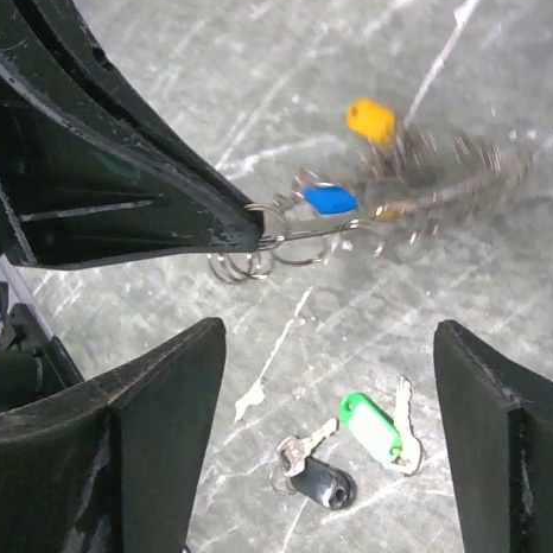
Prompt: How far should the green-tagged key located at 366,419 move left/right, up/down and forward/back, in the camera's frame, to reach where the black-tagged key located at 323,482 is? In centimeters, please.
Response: Left by 2.6 cm / down by 4.2 cm / forward by 0.9 cm.

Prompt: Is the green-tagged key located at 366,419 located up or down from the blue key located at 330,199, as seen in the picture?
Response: Down.

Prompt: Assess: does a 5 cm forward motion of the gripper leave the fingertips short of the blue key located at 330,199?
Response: Yes.

